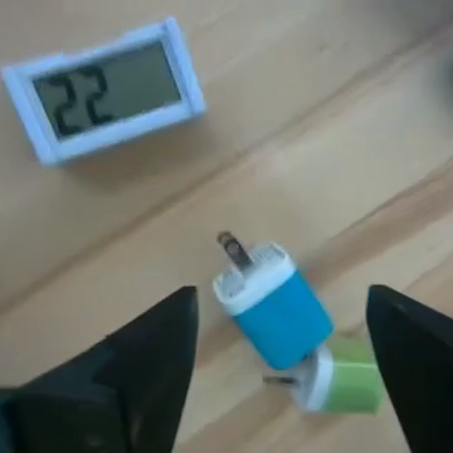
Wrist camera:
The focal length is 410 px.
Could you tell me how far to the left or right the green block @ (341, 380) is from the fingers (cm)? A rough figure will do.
Probably 3 cm to the right.
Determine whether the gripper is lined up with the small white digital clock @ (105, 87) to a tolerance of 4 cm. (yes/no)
No.
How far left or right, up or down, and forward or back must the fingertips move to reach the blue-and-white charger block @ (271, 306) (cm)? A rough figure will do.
Estimate: 0 cm to the left, 3 cm down and 4 cm forward.
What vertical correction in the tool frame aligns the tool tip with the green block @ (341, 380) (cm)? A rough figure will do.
About 7 cm down.
